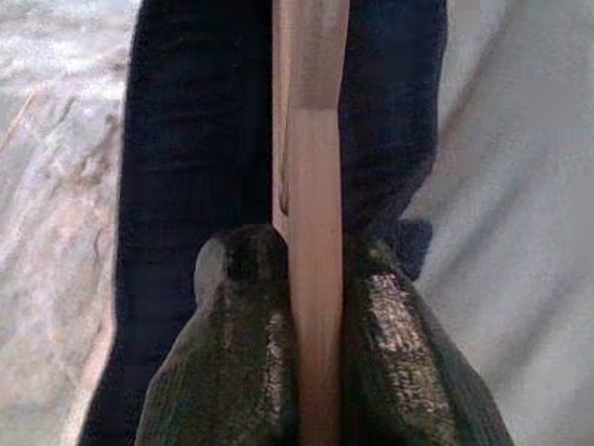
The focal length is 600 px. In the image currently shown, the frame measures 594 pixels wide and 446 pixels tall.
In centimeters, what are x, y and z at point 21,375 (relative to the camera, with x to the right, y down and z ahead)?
(-39.8, 22.1, 83.0)

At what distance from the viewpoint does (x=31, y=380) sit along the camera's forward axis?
2.712 feet

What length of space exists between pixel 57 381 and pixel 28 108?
2.035ft

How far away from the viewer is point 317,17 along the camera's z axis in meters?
0.075

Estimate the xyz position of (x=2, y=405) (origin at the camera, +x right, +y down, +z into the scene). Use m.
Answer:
(-0.413, 0.256, 0.799)

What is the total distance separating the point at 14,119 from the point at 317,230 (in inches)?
49.36

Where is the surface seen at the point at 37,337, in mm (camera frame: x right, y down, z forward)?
(-391, 172, 869)

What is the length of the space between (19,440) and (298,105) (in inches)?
33.32

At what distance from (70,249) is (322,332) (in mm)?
985

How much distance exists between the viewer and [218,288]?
70 mm

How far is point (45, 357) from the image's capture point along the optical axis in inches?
33.45

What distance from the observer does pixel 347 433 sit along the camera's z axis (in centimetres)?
6.3

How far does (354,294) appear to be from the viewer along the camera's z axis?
0.228 ft

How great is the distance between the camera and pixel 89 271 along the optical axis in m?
0.950

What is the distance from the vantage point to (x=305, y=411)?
0.210 feet

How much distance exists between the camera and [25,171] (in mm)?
1082
